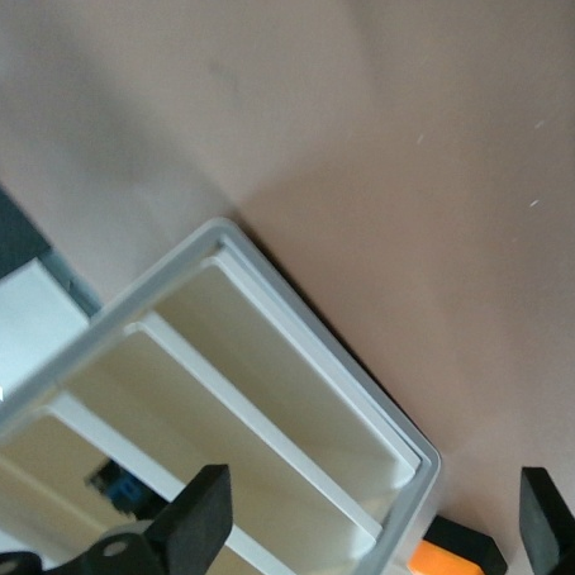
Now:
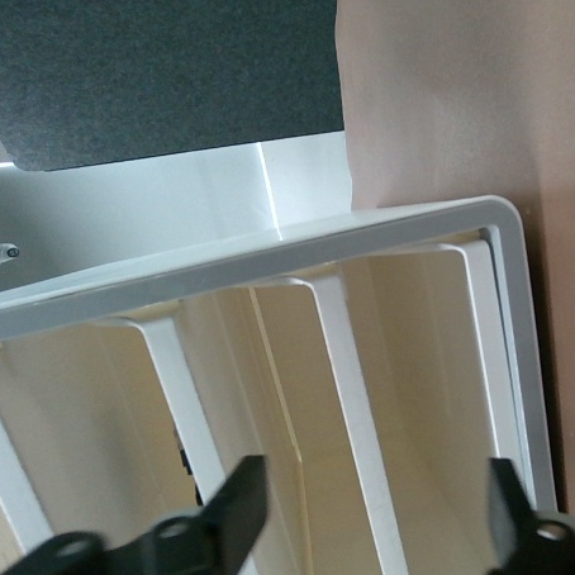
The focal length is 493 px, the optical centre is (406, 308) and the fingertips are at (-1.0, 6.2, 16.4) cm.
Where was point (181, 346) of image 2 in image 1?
[86, 405]
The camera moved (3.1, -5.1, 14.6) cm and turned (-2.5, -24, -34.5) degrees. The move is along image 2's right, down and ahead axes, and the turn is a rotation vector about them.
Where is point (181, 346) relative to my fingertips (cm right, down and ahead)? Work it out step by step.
Same point in image 1: (86, 405)
Lens distortion: small
With the camera's turn undone = (86, 405) rotated by (2.5, 24, 34.5) degrees = (325, 259)
Disparity in x = 325 − 181 = 144 px
Pixels from centre = 325 − 406 = -81 px
Depth = (focal length × move right − pixels from centre × move ahead) ÷ disparity = (493 × 3.1 − (-81) × 14.6) ÷ 144 = (1528.3 − (-1182.6)) ÷ 144 = 2710.9 ÷ 144 = 18.8 cm
Right of the camera = (x − centre x) × depth ÷ focal length = (181 − 406) × 18.8 ÷ 493 = -8.6 cm
Down from the camera = (y − centre y) × depth ÷ focal length = (346 − 308) × 18.8 ÷ 493 = 1.4 cm
From the fingertips = (right, down, depth) − fingertips = (-8.6, 1.4, 18.8) − (-1.0, 6.2, 16.4) = (-7.6, -4.8, 2.4) cm
If I closed now, would that point be between the fingertips? no
